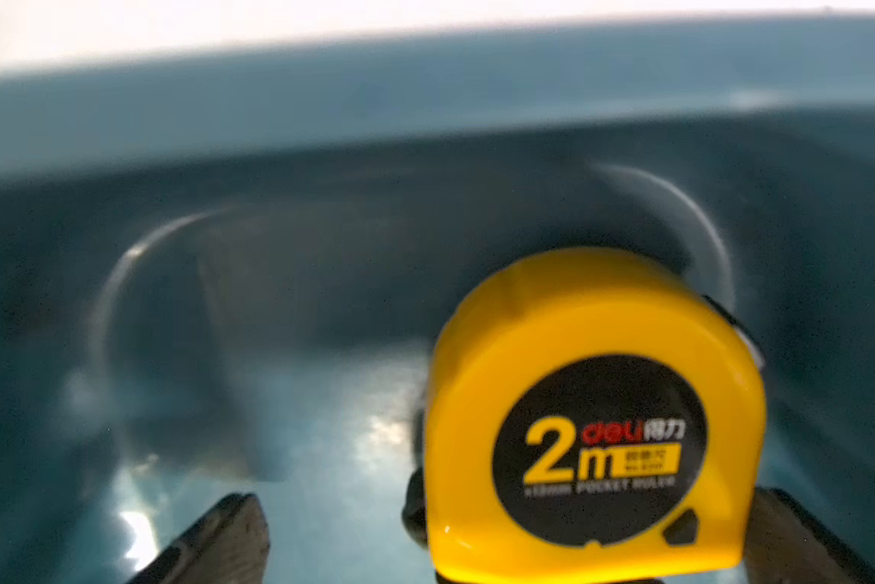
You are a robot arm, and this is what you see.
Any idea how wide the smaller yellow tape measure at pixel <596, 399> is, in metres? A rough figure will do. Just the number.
0.06

